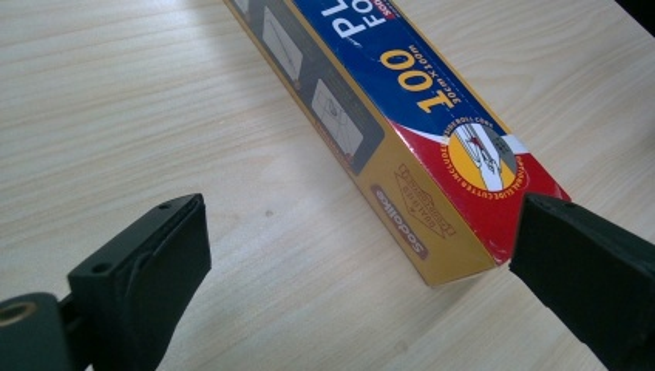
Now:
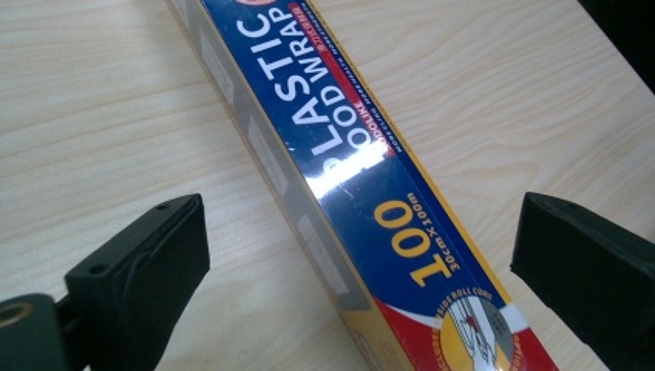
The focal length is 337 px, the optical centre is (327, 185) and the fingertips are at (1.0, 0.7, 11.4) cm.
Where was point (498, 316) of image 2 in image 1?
[500, 139]
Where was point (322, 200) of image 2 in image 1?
[334, 48]
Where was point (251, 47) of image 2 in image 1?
out of view
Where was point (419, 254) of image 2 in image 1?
[423, 89]
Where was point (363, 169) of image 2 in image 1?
[368, 27]
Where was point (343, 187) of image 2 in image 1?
[353, 39]
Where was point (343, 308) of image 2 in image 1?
[357, 172]
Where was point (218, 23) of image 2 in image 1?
out of view
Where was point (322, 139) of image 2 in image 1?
[329, 4]
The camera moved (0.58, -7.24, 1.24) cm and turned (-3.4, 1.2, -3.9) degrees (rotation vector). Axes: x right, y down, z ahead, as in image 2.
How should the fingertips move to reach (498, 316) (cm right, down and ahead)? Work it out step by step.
Same point in image 1: (500, 139)
Lens distortion: small
With the camera's turn undone = (500, 139) rotated by (3.4, -1.2, 3.9) degrees = (496, 131)
Disparity in y = 131 - 316 = -185 px
Pixels from centre = 131 - 185 = -54 px
Depth = (focal length · move down - pixels from centre · move ahead) / disparity = (337 · (-7.24) - (-54) · 1.24) / (-185) = (-2439.88 - (-66.96)) / (-185) = -2372.92 / (-185) = 12.8 cm
Right of the camera = (x - centre x) · depth / focal length = (498 - 327) · 12.8 / 337 = 6.5 cm
Down from the camera = (y - centre y) · depth / focal length = (316 - 185) · 12.8 / 337 = 5.0 cm
From the fingertips = (right, down, depth) - fingertips = (6.5, 5.0, 12.8) - (1.0, 0.7, 11.4) = (5.5, 4.3, 1.4) cm
Between the fingers? no
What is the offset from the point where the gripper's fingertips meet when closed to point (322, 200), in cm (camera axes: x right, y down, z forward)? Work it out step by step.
Same point in image 1: (334, 48)
Lens distortion: small
With the camera's turn undone = (334, 48) rotated by (3.4, -1.2, 3.9) degrees = (337, 25)
Disparity in y = 25 - 200 = -175 px
Pixels from centre = 25 - 185 = -160 px
Depth = (focal length · move down - pixels from centre · move ahead) / disparity = (337 · (-7.24) - (-160) · 1.24) / (-175) = (-2439.88 - (-198.4)) / (-175) = -2241.48 / (-175) = 12.8 cm
Right of the camera = (x - centre x) · depth / focal length = (322 - 327) · 12.8 / 337 = -0.2 cm
Down from the camera = (y - centre y) · depth / focal length = (200 - 185) · 12.8 / 337 = 0.6 cm
From the fingertips = (right, down, depth) - fingertips = (-0.2, 0.6, 12.8) - (1.0, 0.7, 11.4) = (-1.2, -0.1, 1.4) cm
Between the fingers? maybe
